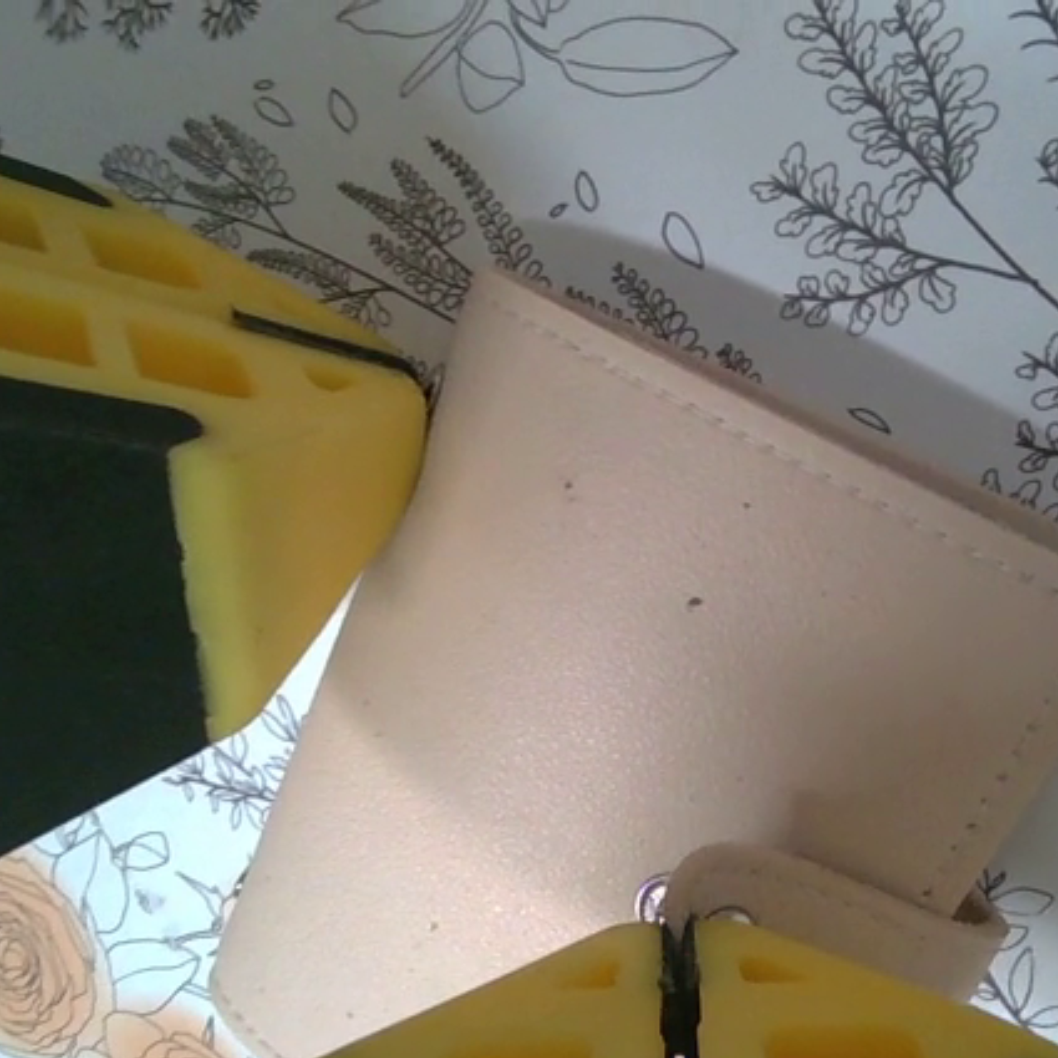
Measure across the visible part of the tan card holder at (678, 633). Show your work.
Physical size ≈ 7.8 cm
Edge pixels: (334, 649), (978, 897)
Apparent size = sqrt((978 - 334)^2 + (897 - 649)^2) = 690 px
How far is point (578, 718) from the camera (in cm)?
10.4
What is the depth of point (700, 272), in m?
0.110
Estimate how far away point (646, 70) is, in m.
0.108
